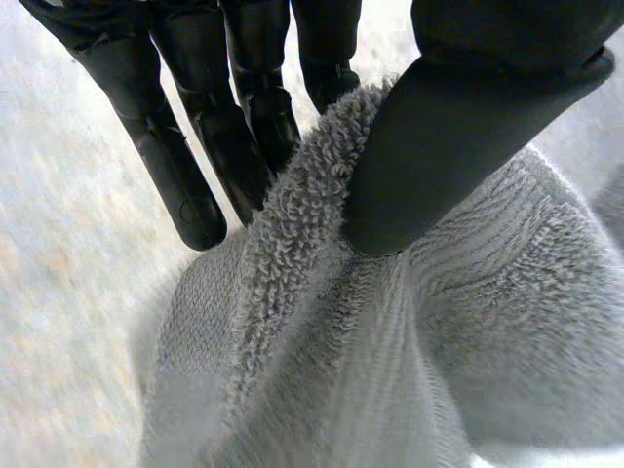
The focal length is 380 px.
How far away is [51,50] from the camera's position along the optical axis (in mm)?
506

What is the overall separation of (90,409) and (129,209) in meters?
0.262

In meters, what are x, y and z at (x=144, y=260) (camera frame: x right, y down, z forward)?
(-0.231, 0.032, 0.523)

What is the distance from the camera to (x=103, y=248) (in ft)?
1.667

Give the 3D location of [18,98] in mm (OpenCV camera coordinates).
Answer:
(-379, -178, 487)

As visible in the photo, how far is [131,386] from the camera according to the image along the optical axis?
50.2cm

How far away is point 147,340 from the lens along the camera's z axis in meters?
0.514

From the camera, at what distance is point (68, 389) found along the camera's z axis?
475 millimetres

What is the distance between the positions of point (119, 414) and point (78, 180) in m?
0.312

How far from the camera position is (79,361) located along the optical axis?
0.483 metres

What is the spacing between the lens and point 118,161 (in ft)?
1.724

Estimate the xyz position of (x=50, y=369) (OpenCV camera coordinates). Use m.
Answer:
(-0.326, 0.164, 0.470)

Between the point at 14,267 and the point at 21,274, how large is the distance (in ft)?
0.039

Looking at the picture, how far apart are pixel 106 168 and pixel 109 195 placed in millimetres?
38

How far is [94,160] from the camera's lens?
0.514 m

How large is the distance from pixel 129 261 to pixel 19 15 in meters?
0.351

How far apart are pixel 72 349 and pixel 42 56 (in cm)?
38.7

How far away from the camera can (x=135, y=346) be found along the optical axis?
20.02 inches
